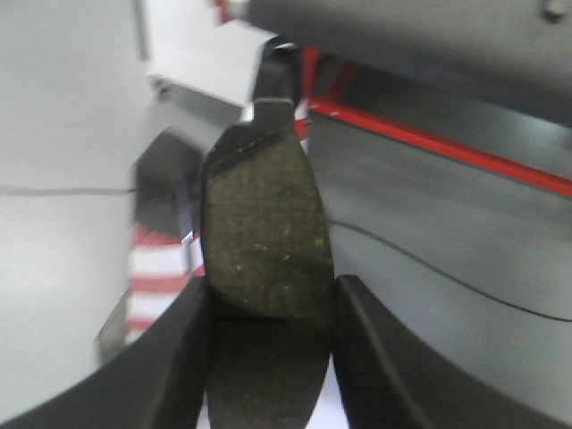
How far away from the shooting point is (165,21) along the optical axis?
148.3 centimetres

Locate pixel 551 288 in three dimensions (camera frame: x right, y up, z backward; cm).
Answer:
(81.7, -27.3, -131.8)

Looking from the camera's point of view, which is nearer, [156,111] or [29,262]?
[29,262]

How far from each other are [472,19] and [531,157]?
1.058 metres

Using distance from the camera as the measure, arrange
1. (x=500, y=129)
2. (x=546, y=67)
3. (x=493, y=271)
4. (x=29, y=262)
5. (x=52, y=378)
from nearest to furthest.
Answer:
1. (x=546, y=67)
2. (x=52, y=378)
3. (x=29, y=262)
4. (x=493, y=271)
5. (x=500, y=129)

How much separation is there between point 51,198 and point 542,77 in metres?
1.149

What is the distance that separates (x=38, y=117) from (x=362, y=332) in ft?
5.985

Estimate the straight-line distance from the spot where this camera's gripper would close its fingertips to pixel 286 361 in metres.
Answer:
0.015

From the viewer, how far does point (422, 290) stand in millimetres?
1291

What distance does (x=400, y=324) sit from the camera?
89 millimetres

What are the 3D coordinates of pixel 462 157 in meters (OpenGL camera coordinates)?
(0.602, 0.125, -1.432)

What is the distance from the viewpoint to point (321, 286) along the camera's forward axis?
0.391ft

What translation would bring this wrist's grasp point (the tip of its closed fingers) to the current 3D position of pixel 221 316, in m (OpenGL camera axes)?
(-0.015, -0.002, 0.003)

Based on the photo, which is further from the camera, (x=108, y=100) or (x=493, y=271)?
(x=108, y=100)

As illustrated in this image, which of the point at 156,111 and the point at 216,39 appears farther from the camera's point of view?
the point at 156,111

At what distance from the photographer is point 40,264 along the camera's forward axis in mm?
1089

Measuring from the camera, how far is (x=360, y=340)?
9.3 centimetres

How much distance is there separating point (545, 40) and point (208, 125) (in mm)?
1182

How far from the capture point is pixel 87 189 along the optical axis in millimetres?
1219

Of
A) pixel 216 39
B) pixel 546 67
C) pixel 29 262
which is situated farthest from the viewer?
pixel 216 39

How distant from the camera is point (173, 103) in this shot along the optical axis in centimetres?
174.3

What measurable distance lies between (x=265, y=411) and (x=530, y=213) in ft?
5.299

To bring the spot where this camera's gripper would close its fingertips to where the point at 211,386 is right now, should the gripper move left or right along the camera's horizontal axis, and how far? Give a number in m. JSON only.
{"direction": "left", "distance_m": 0.018}

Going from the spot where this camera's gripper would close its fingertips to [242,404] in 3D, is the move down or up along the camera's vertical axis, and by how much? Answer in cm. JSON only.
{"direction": "down", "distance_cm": 2.9}

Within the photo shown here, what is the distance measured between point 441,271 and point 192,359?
1.364 meters

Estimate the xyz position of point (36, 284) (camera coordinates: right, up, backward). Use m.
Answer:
(-0.572, -0.211, -1.060)

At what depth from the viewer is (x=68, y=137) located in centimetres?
159.6
